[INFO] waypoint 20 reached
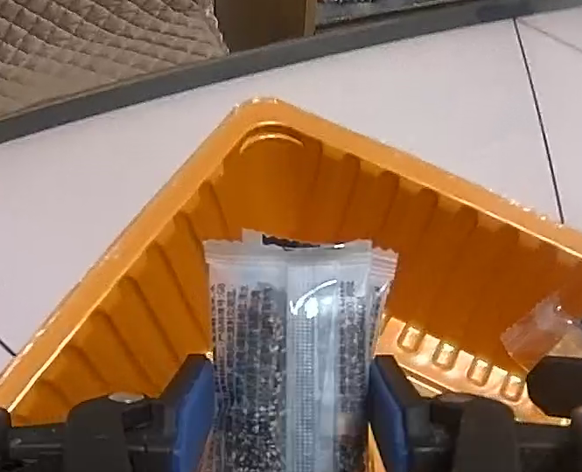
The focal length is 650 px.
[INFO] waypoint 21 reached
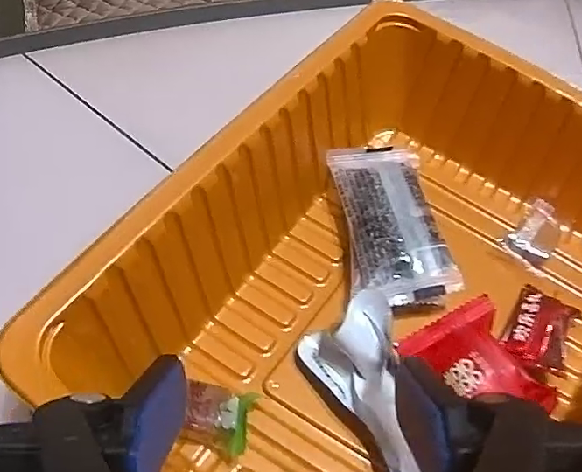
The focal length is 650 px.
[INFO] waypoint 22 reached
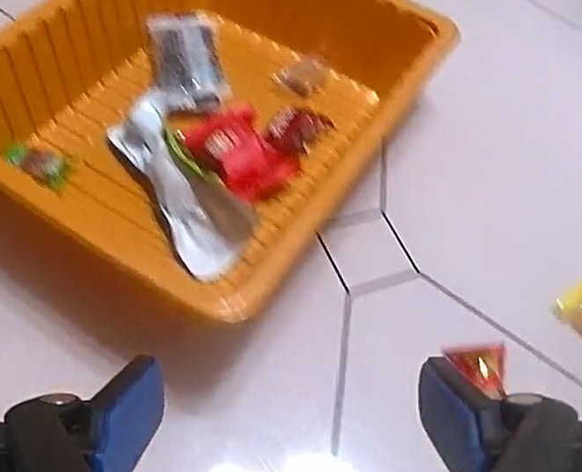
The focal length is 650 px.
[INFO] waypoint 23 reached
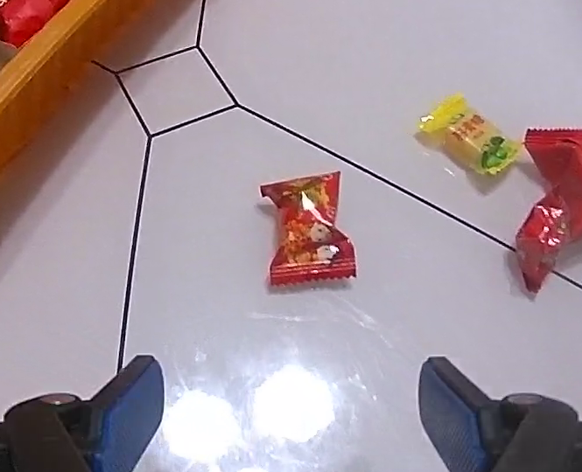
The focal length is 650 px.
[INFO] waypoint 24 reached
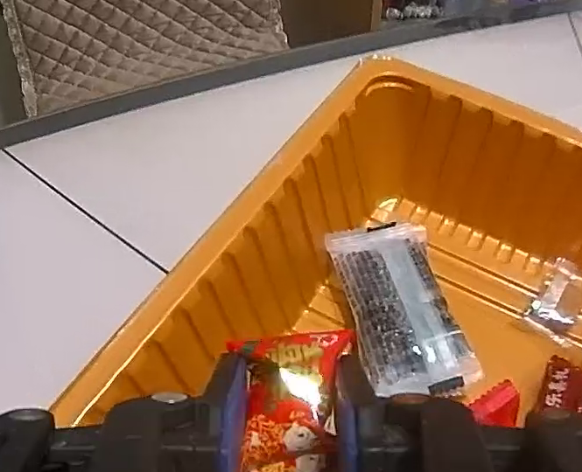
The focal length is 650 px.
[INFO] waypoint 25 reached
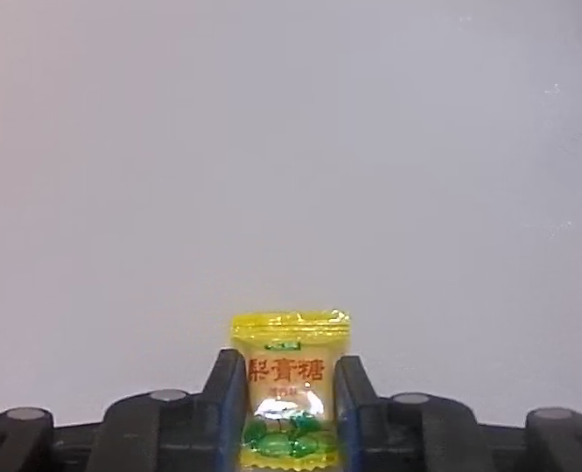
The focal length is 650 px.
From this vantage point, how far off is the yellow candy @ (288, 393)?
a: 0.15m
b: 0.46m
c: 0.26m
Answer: a
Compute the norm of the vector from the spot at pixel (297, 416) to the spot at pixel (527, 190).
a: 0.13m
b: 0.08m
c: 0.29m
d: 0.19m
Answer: a
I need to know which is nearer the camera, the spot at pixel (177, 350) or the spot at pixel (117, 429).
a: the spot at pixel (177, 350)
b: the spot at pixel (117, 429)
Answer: b
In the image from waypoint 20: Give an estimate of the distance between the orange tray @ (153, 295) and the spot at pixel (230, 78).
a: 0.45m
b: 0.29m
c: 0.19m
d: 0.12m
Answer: c
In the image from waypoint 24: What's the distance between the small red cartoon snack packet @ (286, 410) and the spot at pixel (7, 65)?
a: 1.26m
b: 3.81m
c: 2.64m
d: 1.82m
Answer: a
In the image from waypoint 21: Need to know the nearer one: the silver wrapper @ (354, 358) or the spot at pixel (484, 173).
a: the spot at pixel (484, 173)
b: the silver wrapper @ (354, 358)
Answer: b
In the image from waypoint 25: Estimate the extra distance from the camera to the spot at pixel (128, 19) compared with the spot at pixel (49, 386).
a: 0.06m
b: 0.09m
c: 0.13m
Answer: b
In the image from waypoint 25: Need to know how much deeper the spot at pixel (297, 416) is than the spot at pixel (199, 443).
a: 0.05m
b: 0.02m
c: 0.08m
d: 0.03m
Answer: a
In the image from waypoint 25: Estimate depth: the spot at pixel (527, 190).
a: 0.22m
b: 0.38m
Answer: a
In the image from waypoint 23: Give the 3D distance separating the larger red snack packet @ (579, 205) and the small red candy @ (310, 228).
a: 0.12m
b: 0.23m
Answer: a
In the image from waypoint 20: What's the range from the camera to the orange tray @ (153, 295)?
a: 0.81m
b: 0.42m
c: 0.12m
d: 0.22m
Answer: d
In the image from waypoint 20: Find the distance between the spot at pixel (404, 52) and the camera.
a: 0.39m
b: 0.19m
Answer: a
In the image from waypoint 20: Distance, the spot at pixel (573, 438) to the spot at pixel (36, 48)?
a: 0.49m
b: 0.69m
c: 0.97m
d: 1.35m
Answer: c
